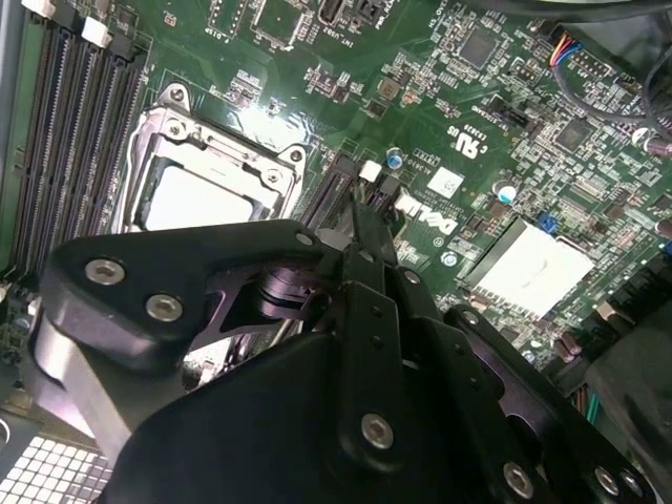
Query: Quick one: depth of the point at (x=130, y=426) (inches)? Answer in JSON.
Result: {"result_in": 2.4}
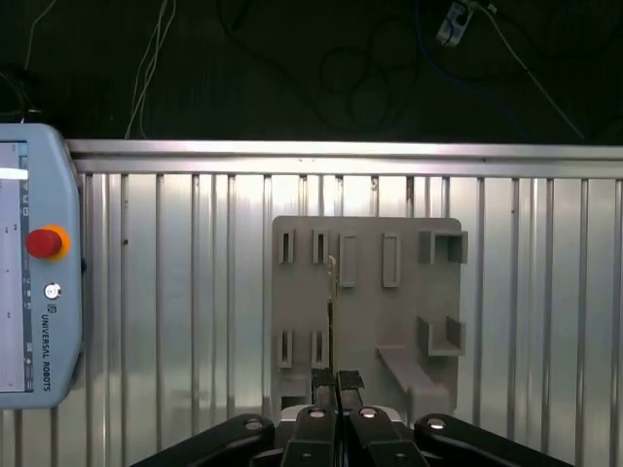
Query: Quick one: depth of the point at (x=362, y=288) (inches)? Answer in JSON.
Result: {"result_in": 16.6}
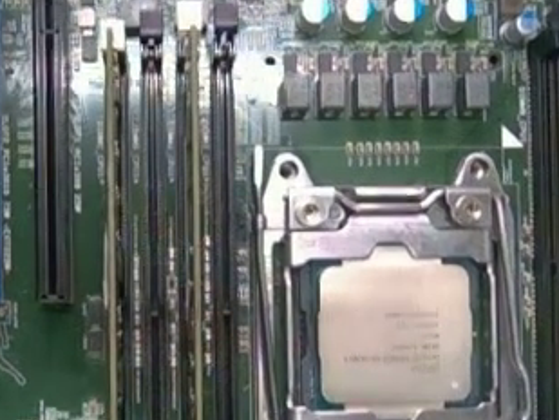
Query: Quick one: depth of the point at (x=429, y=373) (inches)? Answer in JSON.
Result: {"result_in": 8.1}
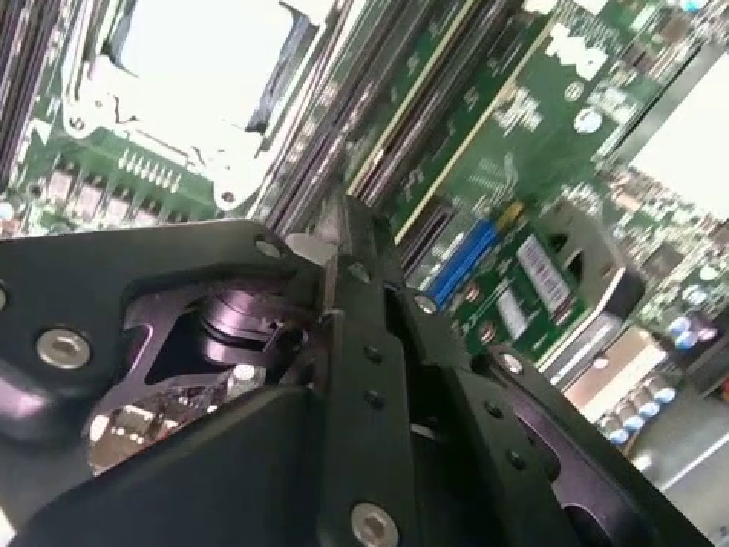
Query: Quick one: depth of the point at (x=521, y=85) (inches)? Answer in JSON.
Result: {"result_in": 7.8}
